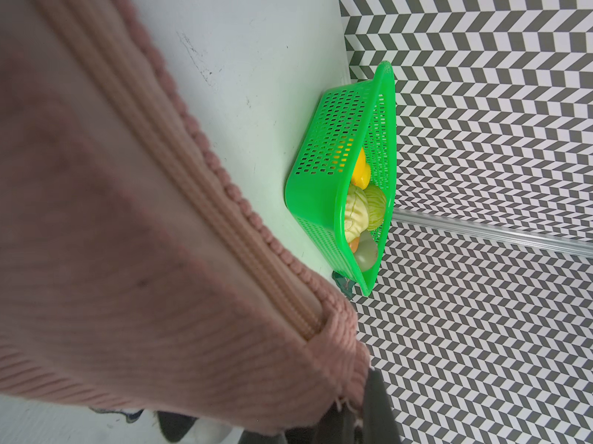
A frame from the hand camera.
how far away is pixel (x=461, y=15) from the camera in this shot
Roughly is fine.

33 centimeters or so.

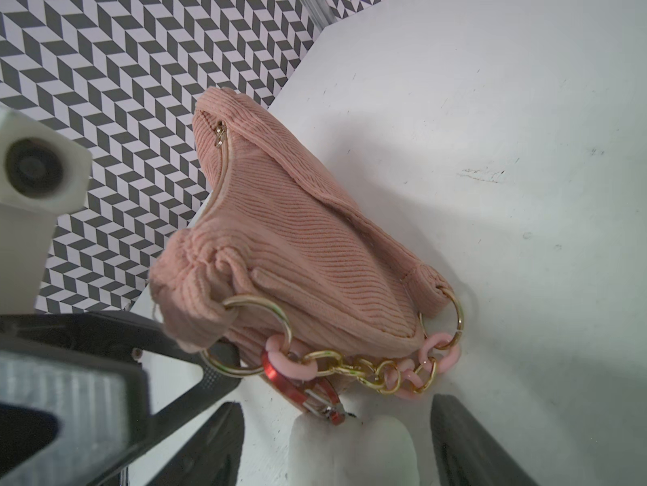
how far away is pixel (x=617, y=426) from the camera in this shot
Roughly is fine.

10 centimeters or so.

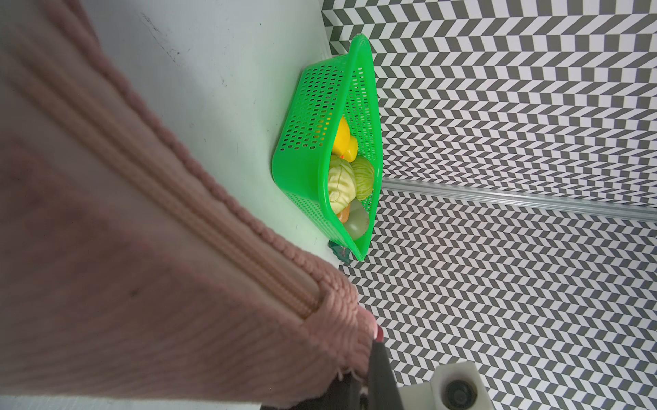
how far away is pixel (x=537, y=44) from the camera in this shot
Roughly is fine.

36 centimeters or so.

